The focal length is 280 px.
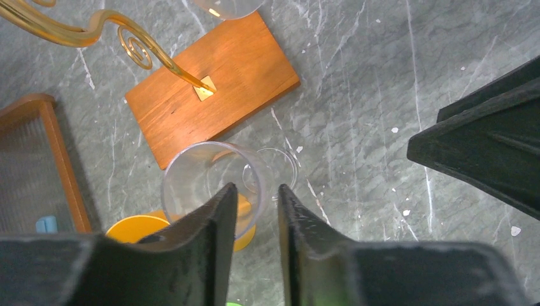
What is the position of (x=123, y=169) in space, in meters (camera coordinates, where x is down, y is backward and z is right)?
(0.022, -0.395, -0.210)

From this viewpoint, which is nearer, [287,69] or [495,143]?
[495,143]

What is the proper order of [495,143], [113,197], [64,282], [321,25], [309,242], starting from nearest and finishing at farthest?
[64,282] < [309,242] < [495,143] < [321,25] < [113,197]

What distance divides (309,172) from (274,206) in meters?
0.06

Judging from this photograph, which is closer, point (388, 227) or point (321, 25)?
point (388, 227)

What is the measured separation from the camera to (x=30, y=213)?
1.370ft

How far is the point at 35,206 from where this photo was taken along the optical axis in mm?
417

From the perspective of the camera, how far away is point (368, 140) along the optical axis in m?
0.32

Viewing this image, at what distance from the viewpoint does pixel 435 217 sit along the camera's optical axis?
303 millimetres

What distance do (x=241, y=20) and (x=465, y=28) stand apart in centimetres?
25.7

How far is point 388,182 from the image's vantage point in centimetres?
31.5

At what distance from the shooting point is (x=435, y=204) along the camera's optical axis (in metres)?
0.30

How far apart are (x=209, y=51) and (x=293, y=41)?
0.11 meters

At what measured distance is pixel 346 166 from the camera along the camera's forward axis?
1.068 ft

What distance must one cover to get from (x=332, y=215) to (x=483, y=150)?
0.23 metres

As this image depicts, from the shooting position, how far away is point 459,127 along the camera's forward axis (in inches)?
4.40

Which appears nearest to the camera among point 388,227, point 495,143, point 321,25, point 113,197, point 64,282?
point 64,282

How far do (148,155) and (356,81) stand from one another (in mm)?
295

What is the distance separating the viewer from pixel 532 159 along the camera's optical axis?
0.10 m

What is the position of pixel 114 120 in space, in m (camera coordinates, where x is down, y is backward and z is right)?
(-0.051, -0.401, -0.228)

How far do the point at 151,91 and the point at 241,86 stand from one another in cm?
12.6

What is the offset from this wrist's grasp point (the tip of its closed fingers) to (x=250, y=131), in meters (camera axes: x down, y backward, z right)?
(-0.048, -0.205, -0.018)

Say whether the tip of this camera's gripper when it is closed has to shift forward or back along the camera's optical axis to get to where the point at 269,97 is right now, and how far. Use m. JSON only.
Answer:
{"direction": "forward", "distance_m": 0.179}

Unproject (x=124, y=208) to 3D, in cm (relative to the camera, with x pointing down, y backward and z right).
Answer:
(7.8, -39.3, -20.9)

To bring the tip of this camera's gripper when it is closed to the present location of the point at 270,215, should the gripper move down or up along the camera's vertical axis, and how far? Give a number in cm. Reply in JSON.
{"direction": "down", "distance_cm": 5.9}

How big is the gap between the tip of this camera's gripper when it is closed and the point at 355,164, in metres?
0.20

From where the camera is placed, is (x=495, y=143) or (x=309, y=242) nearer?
(x=309, y=242)
